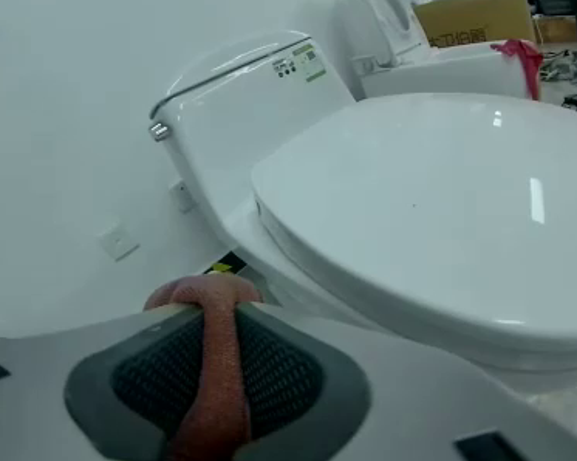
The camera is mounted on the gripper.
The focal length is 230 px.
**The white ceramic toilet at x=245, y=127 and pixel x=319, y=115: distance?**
6.6 inches

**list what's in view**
A gripper, a closed white toilet, another white toilet-like fixture, a red cloth, a cardboard box, wall plates and some black and yellow tape.

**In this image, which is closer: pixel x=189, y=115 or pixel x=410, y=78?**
pixel x=189, y=115

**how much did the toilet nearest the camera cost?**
Can't tell from the photo.

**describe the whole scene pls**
The view is tilted, with a gripper along the bottom edge and a white toilet with its lid down next to a white wall. Behind it is another white fixture with a red cloth draped over it. A cardboard box and some clutter sit in the background at the upper right.

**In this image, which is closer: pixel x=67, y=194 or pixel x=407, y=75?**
pixel x=67, y=194

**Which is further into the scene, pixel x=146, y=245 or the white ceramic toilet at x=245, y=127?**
pixel x=146, y=245

